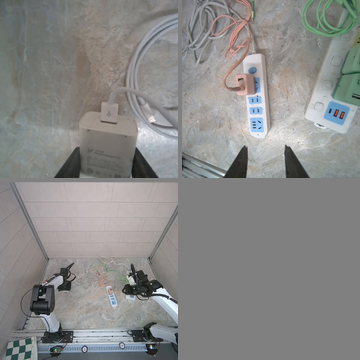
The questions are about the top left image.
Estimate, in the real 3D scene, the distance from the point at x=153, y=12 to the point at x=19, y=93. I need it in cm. Approximately 14.9cm.
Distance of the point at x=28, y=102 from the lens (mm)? It's about 122mm away.
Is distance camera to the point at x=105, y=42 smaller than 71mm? No.
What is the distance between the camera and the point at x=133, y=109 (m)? The point at x=133, y=109 sits about 0.094m away.
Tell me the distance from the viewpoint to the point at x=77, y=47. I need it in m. Maybe 0.098m.
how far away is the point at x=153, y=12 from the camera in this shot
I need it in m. 0.077m.
